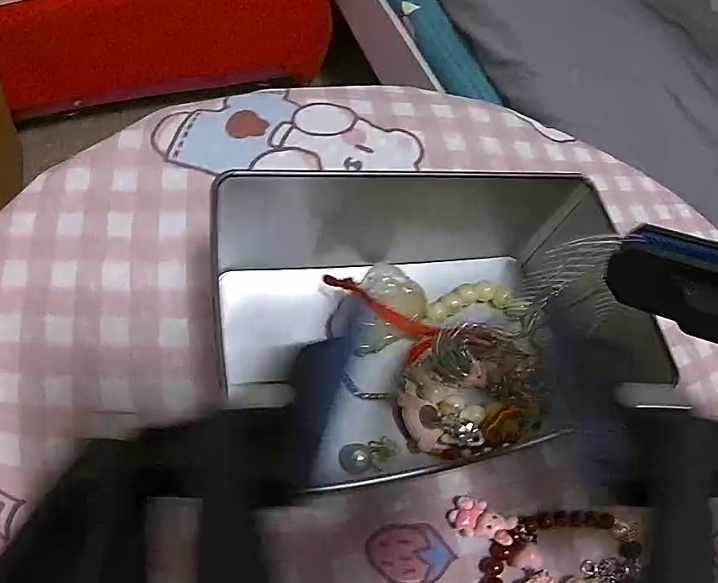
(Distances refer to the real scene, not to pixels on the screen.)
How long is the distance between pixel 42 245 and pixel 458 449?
0.612 ft

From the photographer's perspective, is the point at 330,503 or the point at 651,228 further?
the point at 330,503

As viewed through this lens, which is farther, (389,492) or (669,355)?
(389,492)

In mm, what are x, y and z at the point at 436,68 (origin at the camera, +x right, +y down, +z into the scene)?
(122, -364, 763)

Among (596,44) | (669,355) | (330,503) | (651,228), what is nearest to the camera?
(651,228)

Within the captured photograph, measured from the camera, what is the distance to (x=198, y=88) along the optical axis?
1038mm

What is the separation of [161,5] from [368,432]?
93.0cm

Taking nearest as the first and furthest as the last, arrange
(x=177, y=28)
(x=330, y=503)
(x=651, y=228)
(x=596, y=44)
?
(x=651, y=228)
(x=330, y=503)
(x=596, y=44)
(x=177, y=28)

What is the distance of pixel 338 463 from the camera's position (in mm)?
179

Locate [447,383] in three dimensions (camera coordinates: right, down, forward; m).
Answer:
(0.033, 0.037, 0.194)

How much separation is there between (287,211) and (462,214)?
6.8 centimetres

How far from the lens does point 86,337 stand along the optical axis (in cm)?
17.6

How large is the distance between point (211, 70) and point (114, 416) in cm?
100.9

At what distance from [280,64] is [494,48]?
0.545 m

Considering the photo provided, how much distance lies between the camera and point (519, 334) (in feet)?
0.695

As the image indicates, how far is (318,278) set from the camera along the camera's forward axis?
0.210m

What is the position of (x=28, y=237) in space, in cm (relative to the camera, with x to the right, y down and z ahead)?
(-14.5, -1.3, 18.5)

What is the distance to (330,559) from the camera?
163mm

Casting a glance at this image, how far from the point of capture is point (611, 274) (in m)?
0.121

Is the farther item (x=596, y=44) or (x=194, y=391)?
(x=596, y=44)

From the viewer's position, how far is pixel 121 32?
816mm

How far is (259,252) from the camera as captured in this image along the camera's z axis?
190 millimetres

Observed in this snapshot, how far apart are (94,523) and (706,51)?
128.4 cm
